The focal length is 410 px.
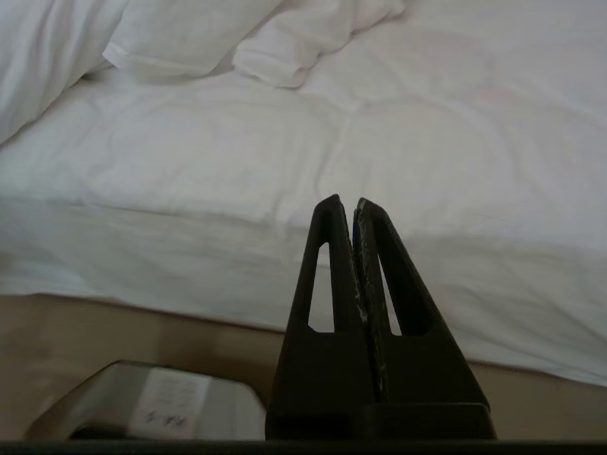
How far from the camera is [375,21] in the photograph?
518mm

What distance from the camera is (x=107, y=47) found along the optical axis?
0.46 metres

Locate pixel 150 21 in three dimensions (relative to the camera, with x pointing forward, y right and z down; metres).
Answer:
(0.438, -0.161, -0.217)

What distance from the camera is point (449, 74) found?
456mm

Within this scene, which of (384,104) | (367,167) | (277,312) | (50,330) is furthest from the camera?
(50,330)

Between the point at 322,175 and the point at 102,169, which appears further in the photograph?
the point at 102,169

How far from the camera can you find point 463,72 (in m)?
0.46

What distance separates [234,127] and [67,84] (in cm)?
23.0

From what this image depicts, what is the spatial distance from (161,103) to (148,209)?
0.424ft

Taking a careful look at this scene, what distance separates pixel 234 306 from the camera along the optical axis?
1.837 ft

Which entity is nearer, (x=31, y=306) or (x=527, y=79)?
(x=527, y=79)

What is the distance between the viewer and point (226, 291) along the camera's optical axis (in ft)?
1.76

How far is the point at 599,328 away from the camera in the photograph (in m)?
0.39

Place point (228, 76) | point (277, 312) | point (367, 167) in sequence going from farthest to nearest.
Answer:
point (277, 312), point (228, 76), point (367, 167)

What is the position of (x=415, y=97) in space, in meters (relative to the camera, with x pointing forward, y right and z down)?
(0.441, 0.121, -0.141)

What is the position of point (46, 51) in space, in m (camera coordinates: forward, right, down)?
(0.470, -0.288, -0.197)

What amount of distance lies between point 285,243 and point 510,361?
0.31m

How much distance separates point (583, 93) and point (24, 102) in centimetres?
60.9

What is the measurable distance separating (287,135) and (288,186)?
62 millimetres

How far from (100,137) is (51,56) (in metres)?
0.10

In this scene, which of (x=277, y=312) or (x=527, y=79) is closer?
(x=527, y=79)

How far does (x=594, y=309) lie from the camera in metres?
0.38

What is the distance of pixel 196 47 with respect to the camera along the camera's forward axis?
1.539 ft
